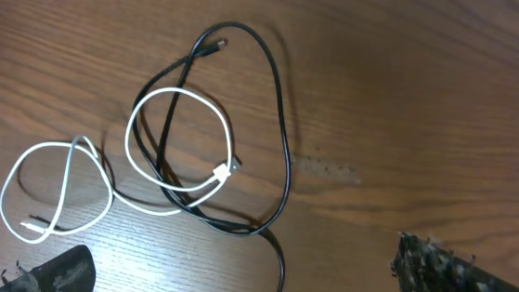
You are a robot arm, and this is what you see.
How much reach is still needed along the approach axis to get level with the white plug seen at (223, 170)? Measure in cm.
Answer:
Around 19.9 cm
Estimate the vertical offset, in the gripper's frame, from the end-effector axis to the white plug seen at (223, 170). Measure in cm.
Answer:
Down: 6.2 cm
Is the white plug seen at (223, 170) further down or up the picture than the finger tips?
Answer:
Up
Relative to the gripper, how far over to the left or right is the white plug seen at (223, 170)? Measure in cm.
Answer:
Left: 1.4 cm
